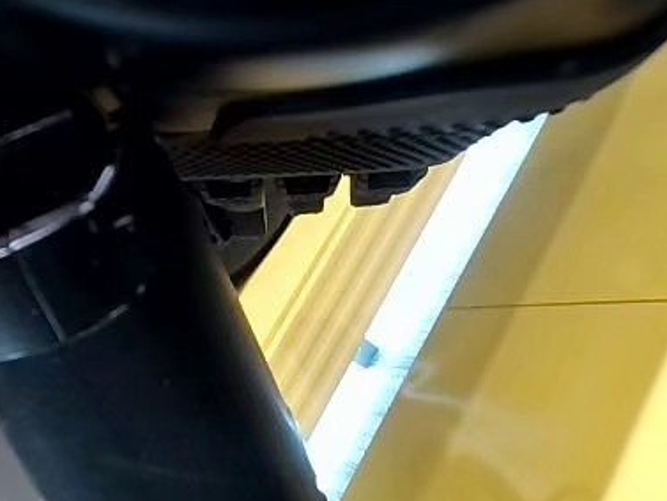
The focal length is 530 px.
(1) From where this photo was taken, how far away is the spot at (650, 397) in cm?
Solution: 52.4cm
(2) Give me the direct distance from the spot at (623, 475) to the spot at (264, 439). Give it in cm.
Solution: 52.6cm
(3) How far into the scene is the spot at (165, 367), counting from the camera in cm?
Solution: 5.4cm
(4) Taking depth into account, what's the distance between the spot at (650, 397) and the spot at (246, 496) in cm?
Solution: 55.4cm
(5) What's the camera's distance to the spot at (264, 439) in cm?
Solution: 6.3cm
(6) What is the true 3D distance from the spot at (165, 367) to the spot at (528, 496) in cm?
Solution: 57.5cm
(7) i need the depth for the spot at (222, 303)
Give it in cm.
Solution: 6.1cm
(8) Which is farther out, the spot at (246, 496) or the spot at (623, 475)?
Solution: the spot at (623, 475)
